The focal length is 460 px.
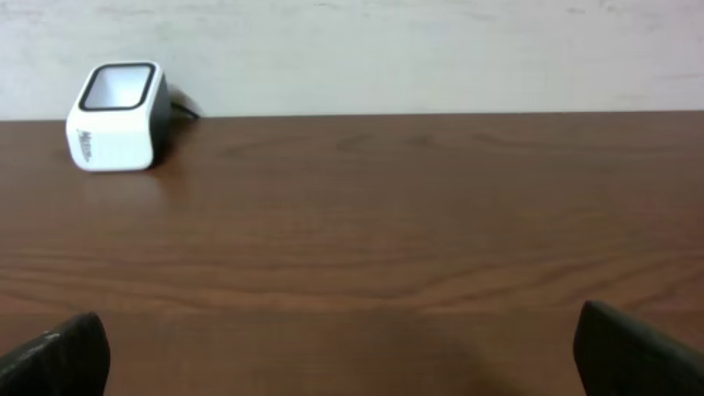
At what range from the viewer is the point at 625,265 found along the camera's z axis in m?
0.359

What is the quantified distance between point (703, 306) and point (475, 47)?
36.5cm

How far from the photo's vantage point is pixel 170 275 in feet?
1.152

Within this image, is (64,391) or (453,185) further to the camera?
(453,185)

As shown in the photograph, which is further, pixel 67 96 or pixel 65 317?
pixel 67 96

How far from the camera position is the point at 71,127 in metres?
0.456

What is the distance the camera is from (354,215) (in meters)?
0.416

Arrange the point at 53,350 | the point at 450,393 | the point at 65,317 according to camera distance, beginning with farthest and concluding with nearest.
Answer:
the point at 65,317, the point at 450,393, the point at 53,350

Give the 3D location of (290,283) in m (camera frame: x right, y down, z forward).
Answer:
(-0.046, 0.064, 0.344)

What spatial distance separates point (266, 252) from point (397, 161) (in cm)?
19.3

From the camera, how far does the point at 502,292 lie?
33.5 cm

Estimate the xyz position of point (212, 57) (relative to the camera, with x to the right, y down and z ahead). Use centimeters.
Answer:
(-17.6, -17.8, 56.6)

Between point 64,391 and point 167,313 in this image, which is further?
point 167,313

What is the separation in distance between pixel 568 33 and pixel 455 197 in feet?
0.935

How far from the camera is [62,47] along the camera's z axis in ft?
1.817

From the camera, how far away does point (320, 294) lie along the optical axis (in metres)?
0.334

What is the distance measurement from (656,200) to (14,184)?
25.15 inches

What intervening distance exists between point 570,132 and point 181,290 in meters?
0.471

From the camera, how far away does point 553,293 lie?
0.334 metres

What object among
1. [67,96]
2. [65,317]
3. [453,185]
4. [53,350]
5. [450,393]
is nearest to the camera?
[53,350]

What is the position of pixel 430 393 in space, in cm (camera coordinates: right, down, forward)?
(4.5, 11.2, 26.8)

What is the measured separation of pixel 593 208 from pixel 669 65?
11.74 inches

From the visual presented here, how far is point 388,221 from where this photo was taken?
16.03 inches
